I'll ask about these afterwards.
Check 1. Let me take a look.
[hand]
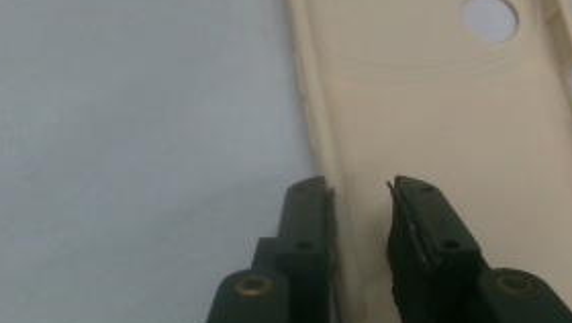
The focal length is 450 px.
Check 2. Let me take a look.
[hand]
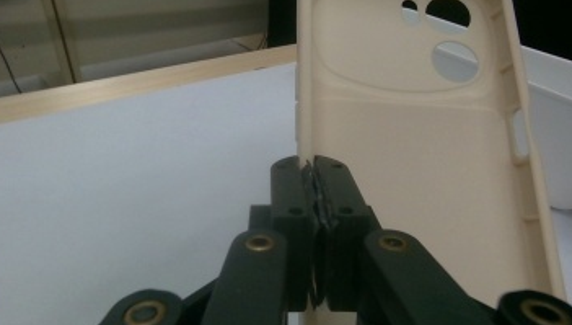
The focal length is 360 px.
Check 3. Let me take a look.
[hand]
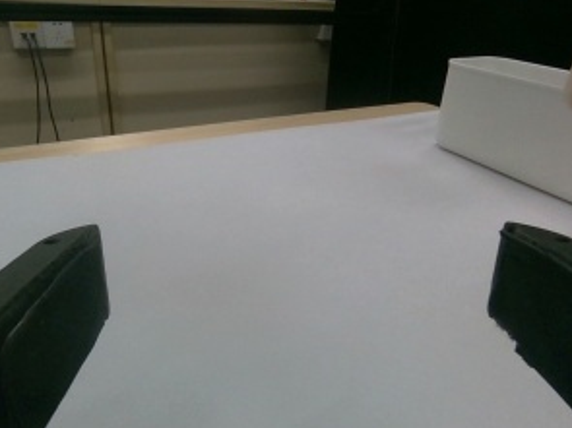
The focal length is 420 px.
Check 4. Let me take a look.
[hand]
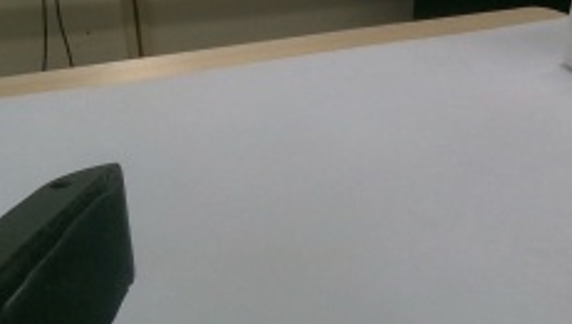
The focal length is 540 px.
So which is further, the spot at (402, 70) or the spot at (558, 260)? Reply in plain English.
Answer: Depth comparison of the spot at (402, 70) and the spot at (558, 260): the farther is the spot at (402, 70).
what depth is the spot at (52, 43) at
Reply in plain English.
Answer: The depth of the spot at (52, 43) is 138.2 cm.
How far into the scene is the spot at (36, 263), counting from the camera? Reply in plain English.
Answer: The range from the camera to the spot at (36, 263) is 7.0 cm.
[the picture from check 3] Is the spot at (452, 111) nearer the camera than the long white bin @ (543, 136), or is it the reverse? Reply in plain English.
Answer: Of the spot at (452, 111) and the long white bin @ (543, 136), the lower depth value goes to the long white bin @ (543, 136).
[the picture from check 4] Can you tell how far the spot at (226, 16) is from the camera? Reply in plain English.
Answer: From where the picture was taken, the spot at (226, 16) is about 160.8 cm away.
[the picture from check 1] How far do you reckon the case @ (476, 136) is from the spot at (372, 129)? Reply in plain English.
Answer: The distance separating the case @ (476, 136) and the spot at (372, 129) is roughly 3.0 cm.
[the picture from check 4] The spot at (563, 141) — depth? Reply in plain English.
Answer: The spot at (563, 141) sits 34.7 cm from the camera.
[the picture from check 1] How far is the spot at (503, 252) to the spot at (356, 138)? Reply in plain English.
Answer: The segment joining the spot at (503, 252) and the spot at (356, 138) has a length of 4.5 cm.
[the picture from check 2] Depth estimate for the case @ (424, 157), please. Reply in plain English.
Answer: The camera is separated from the case @ (424, 157) by 17.3 cm.
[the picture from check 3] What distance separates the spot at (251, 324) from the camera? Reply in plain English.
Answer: In camera coordinates, the spot at (251, 324) has a depth of 22.7 cm.
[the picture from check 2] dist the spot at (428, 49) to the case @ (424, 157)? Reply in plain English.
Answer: The 3D distance between the spot at (428, 49) and the case @ (424, 157) comes to 6.1 cm.
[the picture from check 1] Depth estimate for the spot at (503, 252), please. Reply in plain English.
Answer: The distance from the camera to the spot at (503, 252) is 10.3 cm.
